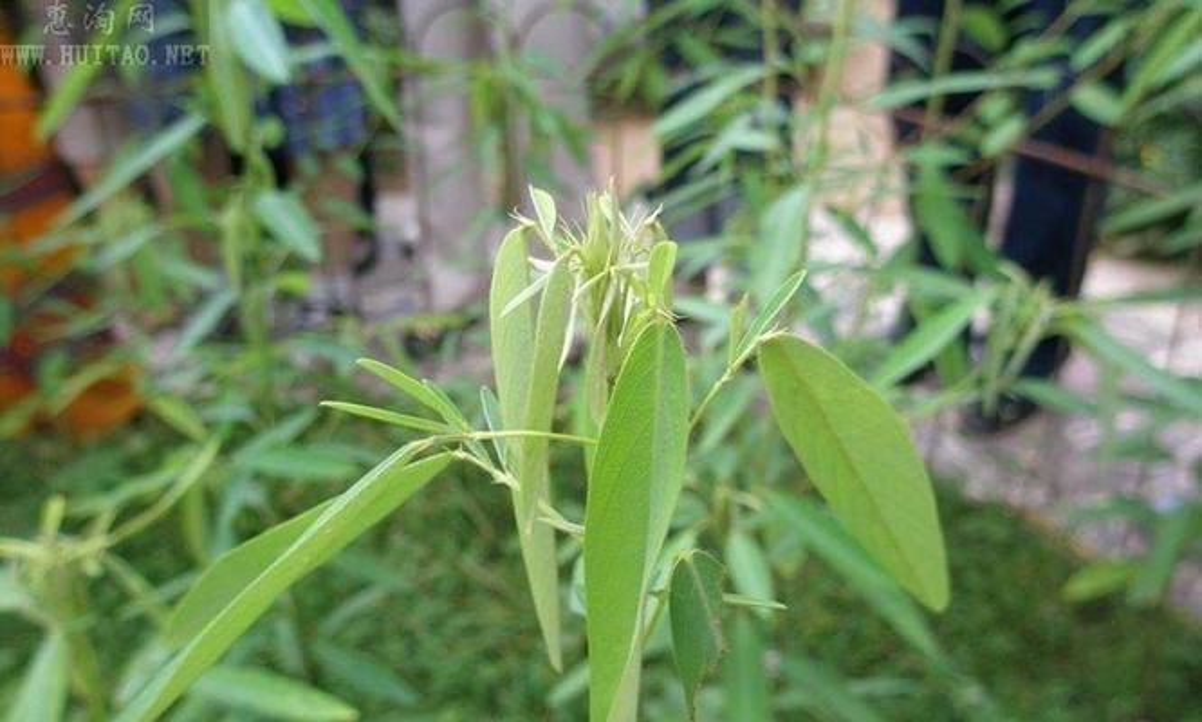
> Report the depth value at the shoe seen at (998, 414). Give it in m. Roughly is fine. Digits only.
3.78
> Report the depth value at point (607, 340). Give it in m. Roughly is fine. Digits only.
1.33
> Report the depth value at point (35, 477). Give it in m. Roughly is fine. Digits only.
3.55
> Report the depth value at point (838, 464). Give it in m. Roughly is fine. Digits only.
1.38
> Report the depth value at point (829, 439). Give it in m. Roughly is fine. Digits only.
1.36
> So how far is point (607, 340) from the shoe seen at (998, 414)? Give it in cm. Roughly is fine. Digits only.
265
